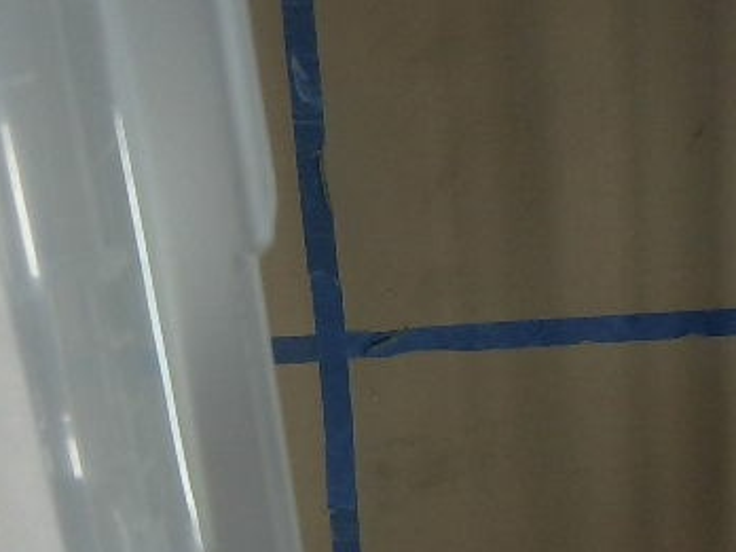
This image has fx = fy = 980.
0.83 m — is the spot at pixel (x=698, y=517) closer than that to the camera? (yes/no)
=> Yes
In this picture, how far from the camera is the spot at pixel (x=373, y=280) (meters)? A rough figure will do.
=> 0.33
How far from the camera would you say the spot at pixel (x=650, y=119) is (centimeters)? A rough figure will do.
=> 31
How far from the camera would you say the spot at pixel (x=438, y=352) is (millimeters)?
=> 338
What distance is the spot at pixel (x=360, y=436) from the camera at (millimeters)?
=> 349
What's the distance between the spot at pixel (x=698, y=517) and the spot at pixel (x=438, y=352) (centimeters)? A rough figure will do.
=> 12
